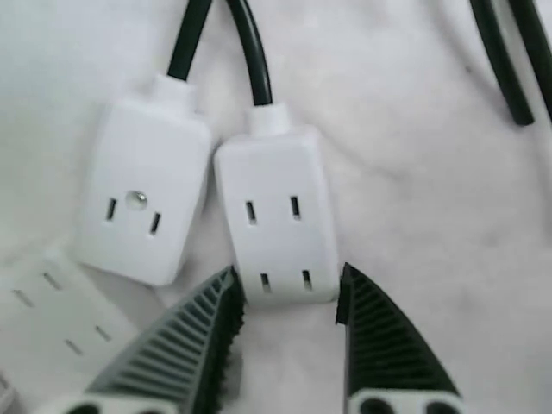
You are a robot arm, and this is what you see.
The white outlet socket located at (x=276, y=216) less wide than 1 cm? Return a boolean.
false

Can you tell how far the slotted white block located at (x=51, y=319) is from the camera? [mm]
122

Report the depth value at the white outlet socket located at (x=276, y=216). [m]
0.108

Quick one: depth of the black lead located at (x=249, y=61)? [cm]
9.9

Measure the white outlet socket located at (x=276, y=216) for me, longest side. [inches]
2.3

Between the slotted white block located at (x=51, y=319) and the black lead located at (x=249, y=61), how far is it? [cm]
9.8

